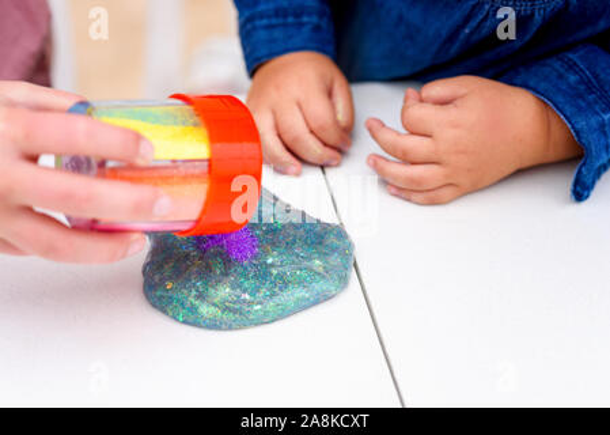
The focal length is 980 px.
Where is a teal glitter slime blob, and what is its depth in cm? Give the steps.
Pixel: (257, 280)
Edges: (146, 291), (352, 250)
Apparent size = √((352 − 146)² + (291 − 250)²) = 210 px
Physical size ≈ 10.7 cm
Depth = focal length × physical size ÷ apparent size = 980 × 10.7 ÷ 210 = 49.9 cm
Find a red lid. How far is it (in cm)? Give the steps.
Pixel: (227, 163)
Edges: (226, 95), (230, 231)
Apparent size = √((230 − 226)² + (231 − 95)²) = 136 px
Physical size ≈ 6.3 cm
Depth = focal length × physical size ÷ apparent size = 980 × 6.3 ÷ 136 = 45.4 cm
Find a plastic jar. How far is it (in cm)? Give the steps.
Pixel: (184, 162)
Edges: (59, 157), (260, 173)
Apparent size = √((260 − 59)² + (173 − 157)²) = 202 px
Physical size ≈ 9.3 cm
Depth = focal length × physical size ÷ apparent size = 980 × 9.3 ÷ 202 = 45.1 cm
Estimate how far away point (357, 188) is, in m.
0.597
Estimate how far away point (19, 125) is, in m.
0.428
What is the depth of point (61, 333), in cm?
48.2
